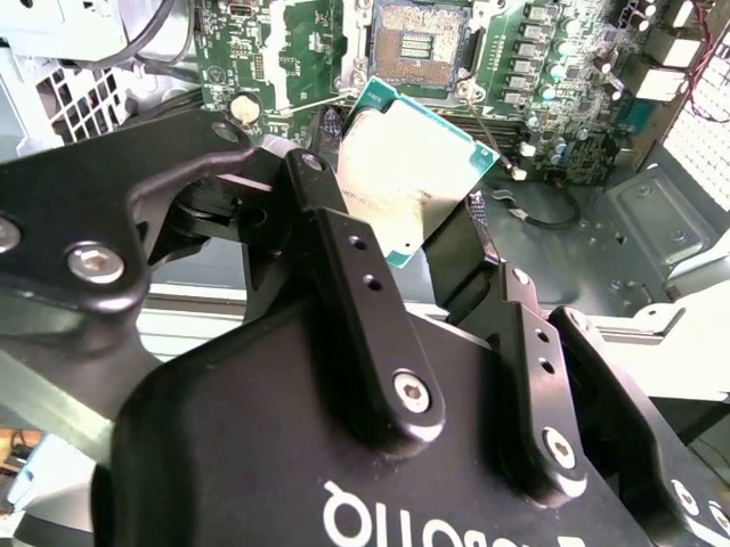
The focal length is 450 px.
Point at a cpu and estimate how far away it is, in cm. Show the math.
Position in the image: (411, 171)
Endpoints: (341, 142), (450, 212)
Apparent size = sqrt((450 - 341)**2 + (212 - 142)**2) = 130 px
Actual size ~ 4.3 cm
Depth = focal length * actual size / apparent size = 450 * 4.3 / 130 = 14.9 cm
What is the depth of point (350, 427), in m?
0.067
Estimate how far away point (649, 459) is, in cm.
9.4
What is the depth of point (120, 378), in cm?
6.4
